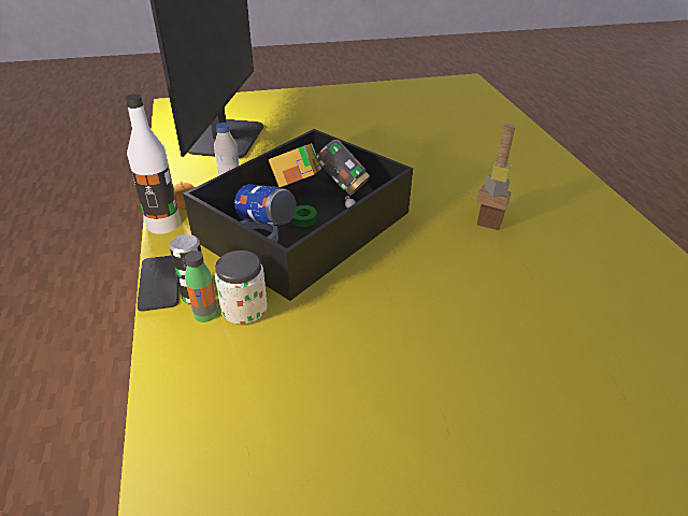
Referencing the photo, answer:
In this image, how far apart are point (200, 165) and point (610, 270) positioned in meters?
1.03

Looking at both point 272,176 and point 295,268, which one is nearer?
point 295,268

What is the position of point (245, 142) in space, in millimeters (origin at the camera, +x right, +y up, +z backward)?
(-278, 327, -1536)

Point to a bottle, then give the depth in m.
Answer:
(151, 172), 1.117 m

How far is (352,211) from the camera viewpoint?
3.567 ft

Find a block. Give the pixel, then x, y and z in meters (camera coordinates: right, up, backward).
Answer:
(490, 217), at (0.331, 0.091, -1.225)

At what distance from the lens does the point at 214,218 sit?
1.09m

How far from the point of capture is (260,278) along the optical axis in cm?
95.9

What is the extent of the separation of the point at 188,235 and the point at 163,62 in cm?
42.3

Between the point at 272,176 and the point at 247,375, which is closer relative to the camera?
the point at 247,375

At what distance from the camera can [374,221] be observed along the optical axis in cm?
117.8

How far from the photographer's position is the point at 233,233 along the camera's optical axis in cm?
106.4

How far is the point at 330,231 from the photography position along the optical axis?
105.7cm

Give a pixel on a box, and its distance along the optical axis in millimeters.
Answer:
(295, 165), 1120 millimeters

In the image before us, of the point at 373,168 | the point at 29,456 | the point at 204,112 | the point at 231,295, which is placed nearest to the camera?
the point at 231,295

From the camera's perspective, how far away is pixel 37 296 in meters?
2.07

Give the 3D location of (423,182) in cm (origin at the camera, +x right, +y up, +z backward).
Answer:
(20.3, 19.5, -139.7)

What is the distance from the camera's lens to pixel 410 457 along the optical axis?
2.606ft

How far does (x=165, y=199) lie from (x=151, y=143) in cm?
12.7

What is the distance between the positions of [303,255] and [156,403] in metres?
0.36
